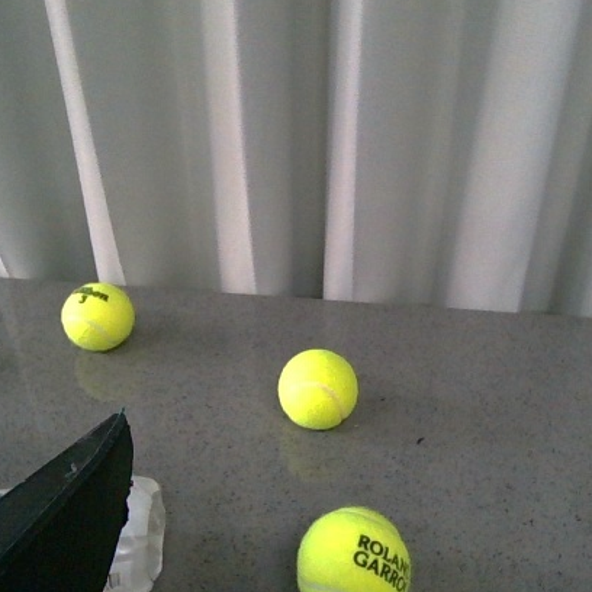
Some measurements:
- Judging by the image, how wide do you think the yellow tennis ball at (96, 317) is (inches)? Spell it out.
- three inches
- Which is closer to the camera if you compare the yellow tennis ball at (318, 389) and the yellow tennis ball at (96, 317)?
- the yellow tennis ball at (318, 389)
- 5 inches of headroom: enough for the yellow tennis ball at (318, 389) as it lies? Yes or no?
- yes
